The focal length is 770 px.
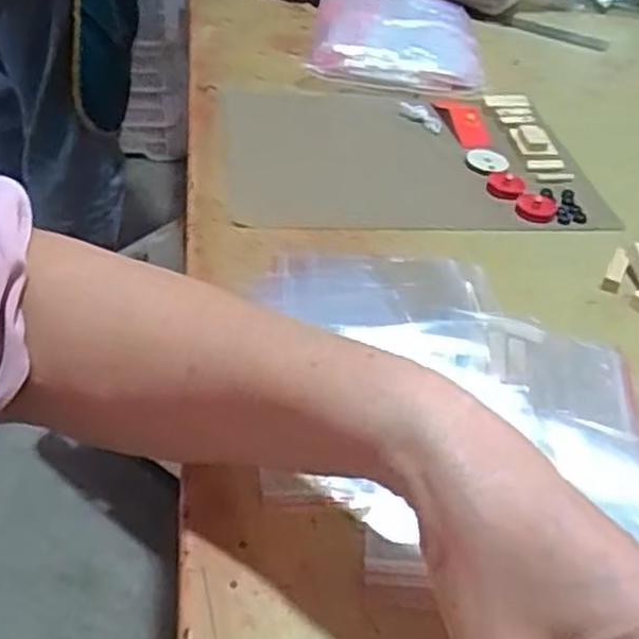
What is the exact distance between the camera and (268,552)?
1.144 ft

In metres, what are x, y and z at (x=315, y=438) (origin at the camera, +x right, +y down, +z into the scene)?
(-0.001, 0.043, 0.283)

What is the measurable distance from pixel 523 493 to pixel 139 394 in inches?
6.17

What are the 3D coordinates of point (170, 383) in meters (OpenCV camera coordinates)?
(-0.059, 0.025, 0.310)

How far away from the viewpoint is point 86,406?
34.0 cm

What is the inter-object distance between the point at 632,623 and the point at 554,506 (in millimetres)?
38

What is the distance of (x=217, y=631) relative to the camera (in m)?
0.320

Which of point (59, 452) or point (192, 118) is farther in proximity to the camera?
point (59, 452)

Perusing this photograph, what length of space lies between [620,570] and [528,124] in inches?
20.53

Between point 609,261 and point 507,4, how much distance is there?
55.8 centimetres

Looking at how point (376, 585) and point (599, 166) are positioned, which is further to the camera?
point (599, 166)

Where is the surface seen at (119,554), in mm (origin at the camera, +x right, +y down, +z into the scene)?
(-306, 357, 1213)

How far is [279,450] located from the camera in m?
0.308

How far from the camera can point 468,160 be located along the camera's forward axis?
2.136 ft

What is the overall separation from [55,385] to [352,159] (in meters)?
0.444

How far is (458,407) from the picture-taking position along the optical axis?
25.7 centimetres

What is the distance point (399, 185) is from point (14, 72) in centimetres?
64.9

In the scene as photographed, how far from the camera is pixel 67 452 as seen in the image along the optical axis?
1.356 metres

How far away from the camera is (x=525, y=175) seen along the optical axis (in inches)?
25.09

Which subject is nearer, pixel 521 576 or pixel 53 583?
pixel 521 576

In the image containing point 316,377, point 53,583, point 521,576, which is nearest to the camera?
point 521,576

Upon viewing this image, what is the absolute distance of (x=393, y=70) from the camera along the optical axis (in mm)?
752

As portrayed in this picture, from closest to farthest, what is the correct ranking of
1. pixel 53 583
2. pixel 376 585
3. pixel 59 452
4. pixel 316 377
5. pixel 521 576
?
pixel 521 576 < pixel 316 377 < pixel 376 585 < pixel 53 583 < pixel 59 452
